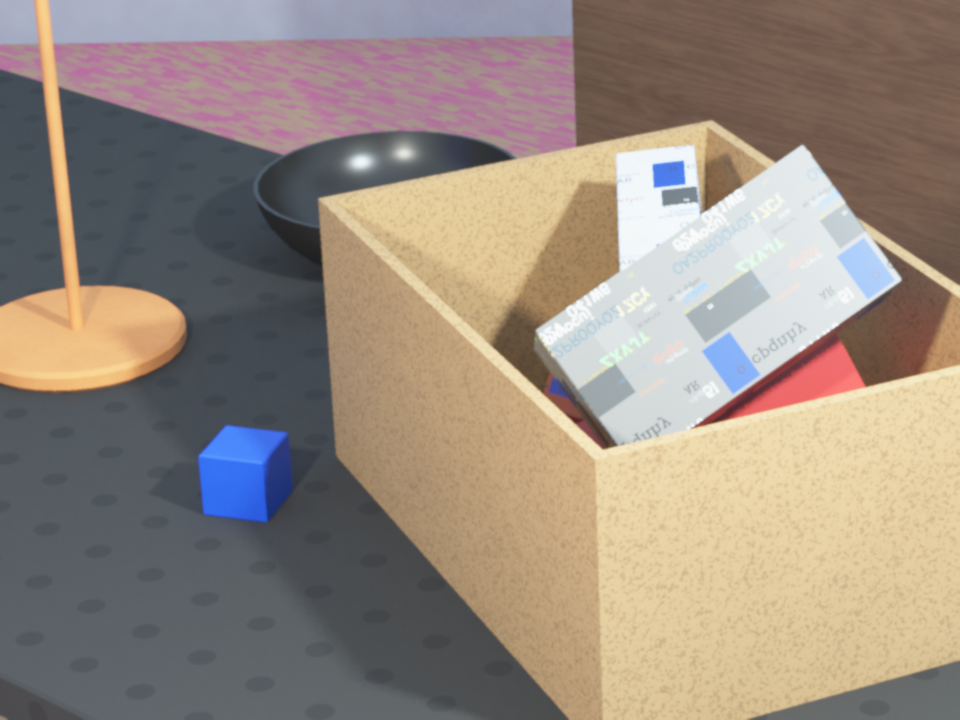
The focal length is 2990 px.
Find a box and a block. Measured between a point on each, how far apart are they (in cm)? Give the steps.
Box: at (717, 307), depth ≈ 155.6 cm
Block: at (246, 474), depth ≈ 174.8 cm
Difference in the image plane ≈ 27.6 cm
Depth difference = 174.8 − 155.6 = 19.2 cm
Distance = √(difference in the image plane² + depth difference²) = √(27.6² + 19.2²) = 33.6 cm
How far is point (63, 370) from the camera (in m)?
1.929
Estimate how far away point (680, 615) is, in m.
1.501
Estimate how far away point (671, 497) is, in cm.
147.0
